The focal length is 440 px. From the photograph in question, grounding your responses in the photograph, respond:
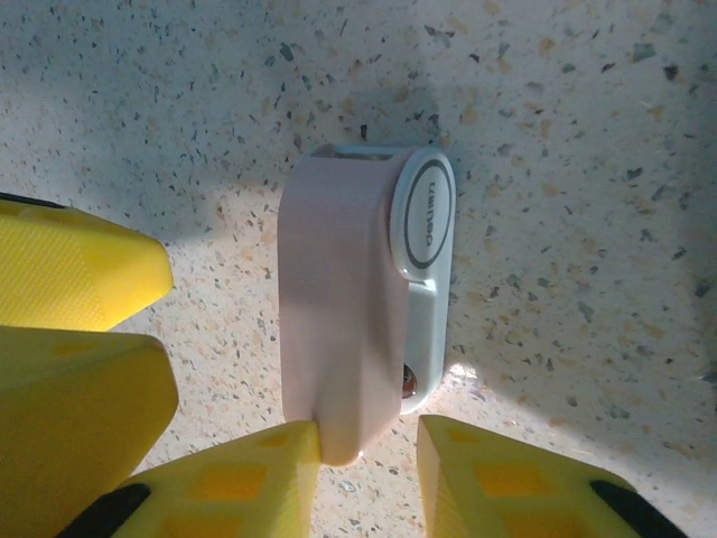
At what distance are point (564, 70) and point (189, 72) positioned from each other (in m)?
0.102

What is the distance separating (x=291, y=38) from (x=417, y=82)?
0.118 feet

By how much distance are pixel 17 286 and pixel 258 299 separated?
61mm

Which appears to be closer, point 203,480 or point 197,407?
point 203,480

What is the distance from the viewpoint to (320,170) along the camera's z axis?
0.081 m

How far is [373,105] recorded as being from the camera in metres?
0.101

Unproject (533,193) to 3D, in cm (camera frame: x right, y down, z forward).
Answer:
(3.5, -1.6, 8.8)

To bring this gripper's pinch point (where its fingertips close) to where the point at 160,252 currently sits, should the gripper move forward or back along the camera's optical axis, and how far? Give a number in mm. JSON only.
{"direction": "forward", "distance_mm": 29}

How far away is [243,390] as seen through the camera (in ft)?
0.505

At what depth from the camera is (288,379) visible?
86 mm

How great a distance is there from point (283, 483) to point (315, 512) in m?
0.102

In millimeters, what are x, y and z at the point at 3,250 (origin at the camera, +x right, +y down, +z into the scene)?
(-86, -6, 105)

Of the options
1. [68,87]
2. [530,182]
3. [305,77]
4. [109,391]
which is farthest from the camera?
[68,87]

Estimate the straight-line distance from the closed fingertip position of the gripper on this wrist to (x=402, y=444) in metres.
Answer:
0.034

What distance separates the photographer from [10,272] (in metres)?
0.107

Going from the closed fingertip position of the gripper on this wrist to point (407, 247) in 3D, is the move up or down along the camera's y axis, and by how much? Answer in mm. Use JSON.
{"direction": "up", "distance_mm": 39}

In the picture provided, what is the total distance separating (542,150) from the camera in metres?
0.085

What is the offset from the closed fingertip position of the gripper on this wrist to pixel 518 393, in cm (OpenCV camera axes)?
(3.5, -0.7, 0.8)

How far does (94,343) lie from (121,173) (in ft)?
0.376

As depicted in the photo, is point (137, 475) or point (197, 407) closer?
point (137, 475)

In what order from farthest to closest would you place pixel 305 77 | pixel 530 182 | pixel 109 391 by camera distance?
pixel 305 77 → pixel 530 182 → pixel 109 391

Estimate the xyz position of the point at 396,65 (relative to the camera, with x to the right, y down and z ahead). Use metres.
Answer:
(0.008, -0.046, 0.096)

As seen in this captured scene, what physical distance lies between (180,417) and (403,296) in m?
0.139

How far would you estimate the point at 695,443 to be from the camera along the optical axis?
8.4 centimetres

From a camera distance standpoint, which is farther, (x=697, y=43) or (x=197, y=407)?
(x=197, y=407)

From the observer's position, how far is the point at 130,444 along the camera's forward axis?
0.215ft

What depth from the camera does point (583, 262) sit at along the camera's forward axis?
86 mm
